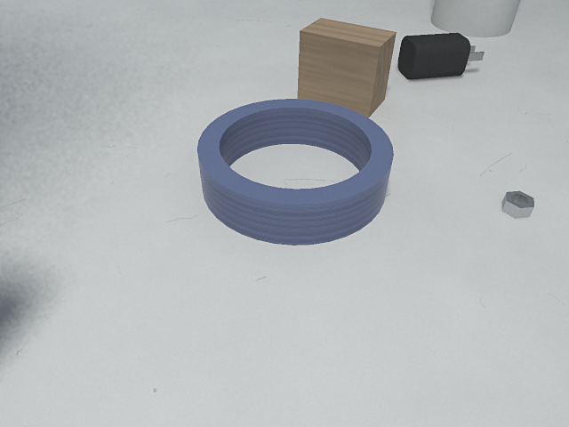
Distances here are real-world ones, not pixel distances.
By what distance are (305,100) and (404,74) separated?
0.402 feet

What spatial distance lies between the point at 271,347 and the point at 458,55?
10.64 inches

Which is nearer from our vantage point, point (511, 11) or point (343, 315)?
point (343, 315)

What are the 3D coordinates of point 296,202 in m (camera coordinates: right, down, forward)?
(0.005, -0.005, 0.189)

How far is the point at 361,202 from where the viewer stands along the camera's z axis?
7.85 inches

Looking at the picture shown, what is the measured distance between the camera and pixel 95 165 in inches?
9.82

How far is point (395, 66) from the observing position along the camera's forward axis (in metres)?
0.361

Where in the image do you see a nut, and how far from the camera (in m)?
[517, 205], 0.217 m

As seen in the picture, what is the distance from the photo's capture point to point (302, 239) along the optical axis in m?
0.201

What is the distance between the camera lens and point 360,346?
164 mm

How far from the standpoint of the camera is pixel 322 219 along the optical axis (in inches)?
7.68

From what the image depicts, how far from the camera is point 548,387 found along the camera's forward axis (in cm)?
15.3

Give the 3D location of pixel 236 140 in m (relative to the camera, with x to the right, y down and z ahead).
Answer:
(-0.027, -0.041, 0.247)

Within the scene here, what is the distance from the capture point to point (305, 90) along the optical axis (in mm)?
307

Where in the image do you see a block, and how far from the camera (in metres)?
[345,64], 0.282 metres

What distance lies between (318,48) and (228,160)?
100 millimetres

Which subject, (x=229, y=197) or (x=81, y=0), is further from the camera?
(x=81, y=0)

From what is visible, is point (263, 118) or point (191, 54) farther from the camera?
point (191, 54)

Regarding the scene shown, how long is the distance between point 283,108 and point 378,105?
0.084 metres
